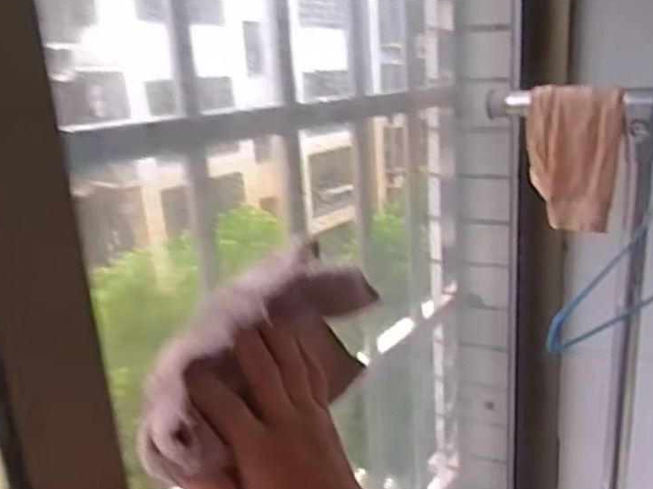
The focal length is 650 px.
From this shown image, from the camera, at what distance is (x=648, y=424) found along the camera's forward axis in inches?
35.74

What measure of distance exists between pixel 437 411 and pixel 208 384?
0.737m

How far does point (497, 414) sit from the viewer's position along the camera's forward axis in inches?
38.58

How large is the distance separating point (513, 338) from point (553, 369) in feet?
0.296

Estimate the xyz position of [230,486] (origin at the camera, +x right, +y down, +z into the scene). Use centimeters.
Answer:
(-5.0, 13.2, 35.6)

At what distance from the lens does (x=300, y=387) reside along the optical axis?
392mm

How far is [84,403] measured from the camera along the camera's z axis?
27.3 cm

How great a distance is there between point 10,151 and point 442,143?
72.6 centimetres

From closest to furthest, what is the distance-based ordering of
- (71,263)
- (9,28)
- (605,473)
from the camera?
(9,28), (71,263), (605,473)

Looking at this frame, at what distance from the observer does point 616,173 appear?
24.54 inches

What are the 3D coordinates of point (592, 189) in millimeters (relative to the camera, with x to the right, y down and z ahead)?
(266, -54, 626)

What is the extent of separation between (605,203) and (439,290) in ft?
1.183

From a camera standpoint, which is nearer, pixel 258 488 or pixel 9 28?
pixel 9 28

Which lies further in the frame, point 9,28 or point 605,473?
point 605,473

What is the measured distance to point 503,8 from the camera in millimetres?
793

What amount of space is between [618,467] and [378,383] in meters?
0.285

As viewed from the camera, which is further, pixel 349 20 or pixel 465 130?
pixel 465 130

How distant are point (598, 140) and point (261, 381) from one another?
0.422m

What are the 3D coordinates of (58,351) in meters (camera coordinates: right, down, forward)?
(-0.102, 0.042, 0.262)

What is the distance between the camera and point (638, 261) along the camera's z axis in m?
0.620

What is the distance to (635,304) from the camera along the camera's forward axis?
0.631m

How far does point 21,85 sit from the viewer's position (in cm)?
23.8

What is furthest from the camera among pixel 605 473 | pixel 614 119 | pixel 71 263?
pixel 605 473
